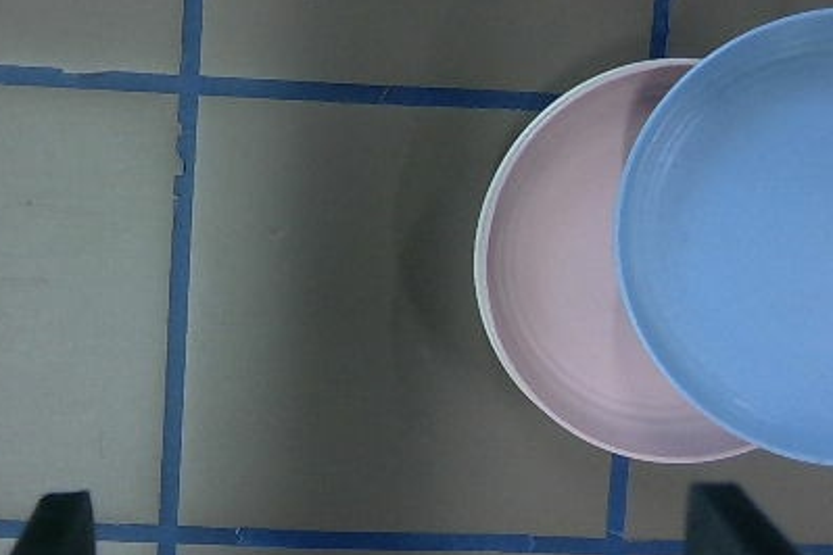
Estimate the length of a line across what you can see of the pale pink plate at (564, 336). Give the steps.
Real size ≈ 19.0 cm
Edges: (572, 91), (626, 454)
Size in the image = √((626 - 572)² + (454 - 91)²) = 367 px
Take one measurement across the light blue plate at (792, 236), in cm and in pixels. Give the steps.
Real size ≈ 20.5 cm
Edges: (793, 17), (793, 455)
Size in the image = 455 - 17 = 438 px
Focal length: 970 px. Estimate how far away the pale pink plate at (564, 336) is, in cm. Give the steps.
Depth = focal length · real size / size in the image = 970 · 19.0 / 367 = 50.2 cm
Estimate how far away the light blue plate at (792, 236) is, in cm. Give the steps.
Depth = focal length · real size / size in the image = 970 · 20.5 / 438 = 45.4 cm
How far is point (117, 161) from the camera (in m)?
0.499
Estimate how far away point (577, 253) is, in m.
0.507
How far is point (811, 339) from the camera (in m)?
0.487
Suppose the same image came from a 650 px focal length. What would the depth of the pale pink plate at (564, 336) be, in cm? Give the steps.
Depth = focal length · real size / size in the image = 650 · 19.0 / 367 = 33.7 cm
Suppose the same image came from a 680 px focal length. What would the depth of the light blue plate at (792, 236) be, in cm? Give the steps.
Depth = focal length · real size / size in the image = 680 · 20.5 / 438 = 31.8 cm
